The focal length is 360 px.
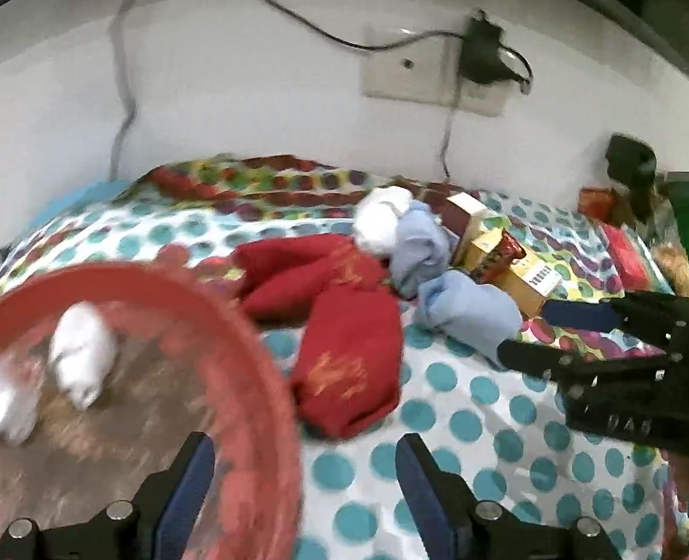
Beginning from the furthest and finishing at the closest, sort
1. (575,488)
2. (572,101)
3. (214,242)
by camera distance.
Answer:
(572,101) → (214,242) → (575,488)

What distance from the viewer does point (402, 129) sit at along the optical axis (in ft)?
1.283

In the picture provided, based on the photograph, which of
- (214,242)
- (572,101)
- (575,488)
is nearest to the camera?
(575,488)

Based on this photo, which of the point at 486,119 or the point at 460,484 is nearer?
the point at 460,484

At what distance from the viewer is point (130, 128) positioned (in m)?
0.331

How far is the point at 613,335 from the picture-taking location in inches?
11.56

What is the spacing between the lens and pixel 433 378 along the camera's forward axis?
0.783 ft

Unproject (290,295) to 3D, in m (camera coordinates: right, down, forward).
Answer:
(-0.036, 0.010, 0.240)

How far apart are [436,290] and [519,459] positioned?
13.2 cm

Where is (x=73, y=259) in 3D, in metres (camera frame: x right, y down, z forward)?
(-0.244, -0.030, 0.265)

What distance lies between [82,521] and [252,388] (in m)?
0.137

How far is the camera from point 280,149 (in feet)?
1.279

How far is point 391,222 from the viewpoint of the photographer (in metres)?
0.308

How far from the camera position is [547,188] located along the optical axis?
1.505 feet

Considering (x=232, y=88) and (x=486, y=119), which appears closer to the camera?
(x=232, y=88)

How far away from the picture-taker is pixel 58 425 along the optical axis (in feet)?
0.563

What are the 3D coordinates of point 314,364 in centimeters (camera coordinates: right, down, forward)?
(-1.5, 4.4, 18.3)

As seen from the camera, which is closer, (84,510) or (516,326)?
(84,510)

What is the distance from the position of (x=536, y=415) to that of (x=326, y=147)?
339mm

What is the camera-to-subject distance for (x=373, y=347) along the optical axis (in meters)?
0.197

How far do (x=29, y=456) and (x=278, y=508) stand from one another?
0.597ft

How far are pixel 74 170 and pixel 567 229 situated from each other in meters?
0.635

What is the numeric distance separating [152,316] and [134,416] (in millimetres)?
86
